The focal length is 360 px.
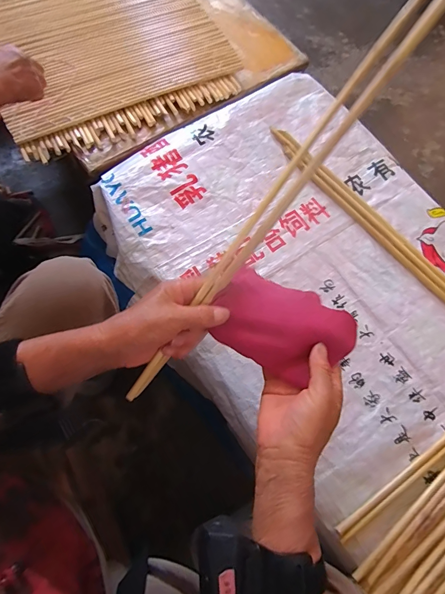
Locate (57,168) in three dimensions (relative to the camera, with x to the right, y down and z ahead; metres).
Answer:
(-0.417, -0.325, 0.897)

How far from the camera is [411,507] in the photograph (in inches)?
17.70

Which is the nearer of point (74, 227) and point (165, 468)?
point (165, 468)

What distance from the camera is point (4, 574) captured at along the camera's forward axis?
0.244 m

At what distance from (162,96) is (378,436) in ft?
2.223

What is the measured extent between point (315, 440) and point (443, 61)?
1326mm

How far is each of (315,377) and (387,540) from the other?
0.251m

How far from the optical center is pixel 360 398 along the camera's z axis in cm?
50.1

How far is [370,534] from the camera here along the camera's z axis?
440 millimetres

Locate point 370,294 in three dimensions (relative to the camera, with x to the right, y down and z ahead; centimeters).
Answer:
(21.9, -0.5, 54.9)

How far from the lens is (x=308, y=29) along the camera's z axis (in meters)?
1.084

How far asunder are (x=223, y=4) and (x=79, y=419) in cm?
95.6

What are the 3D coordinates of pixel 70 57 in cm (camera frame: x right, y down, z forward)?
(-29.9, -47.0, 69.3)

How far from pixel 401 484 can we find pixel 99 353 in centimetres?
40.1

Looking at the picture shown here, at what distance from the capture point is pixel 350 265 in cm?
56.3

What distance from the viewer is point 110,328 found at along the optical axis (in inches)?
12.55

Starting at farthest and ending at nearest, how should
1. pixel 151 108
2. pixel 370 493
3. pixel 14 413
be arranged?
1. pixel 151 108
2. pixel 370 493
3. pixel 14 413

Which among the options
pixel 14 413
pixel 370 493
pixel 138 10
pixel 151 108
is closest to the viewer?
pixel 14 413

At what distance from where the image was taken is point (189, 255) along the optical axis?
547mm

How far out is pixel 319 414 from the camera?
31.3 cm

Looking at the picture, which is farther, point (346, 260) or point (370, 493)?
point (346, 260)

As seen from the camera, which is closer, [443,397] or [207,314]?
[207,314]

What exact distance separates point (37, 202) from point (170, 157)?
0.464 metres
